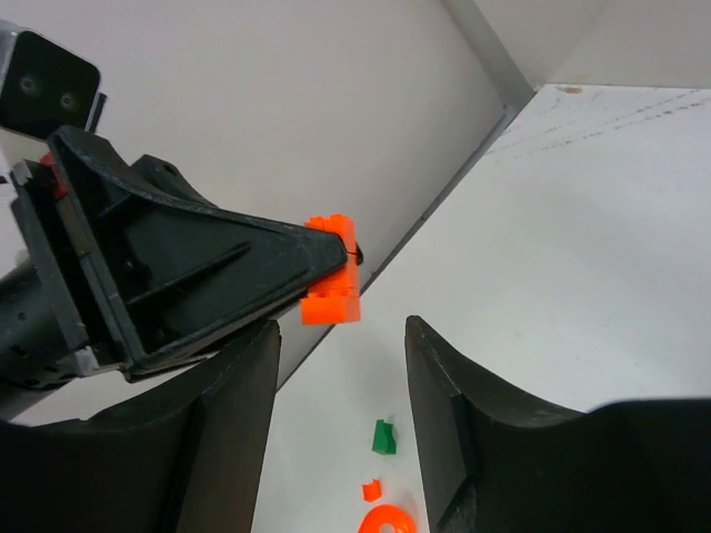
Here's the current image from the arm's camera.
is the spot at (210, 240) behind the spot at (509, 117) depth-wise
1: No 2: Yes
1

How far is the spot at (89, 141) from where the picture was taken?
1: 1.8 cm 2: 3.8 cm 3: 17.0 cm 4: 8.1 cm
3

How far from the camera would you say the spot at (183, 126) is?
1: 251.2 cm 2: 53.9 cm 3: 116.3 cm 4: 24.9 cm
2

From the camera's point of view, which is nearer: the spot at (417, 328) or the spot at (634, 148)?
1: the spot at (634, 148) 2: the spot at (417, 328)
2

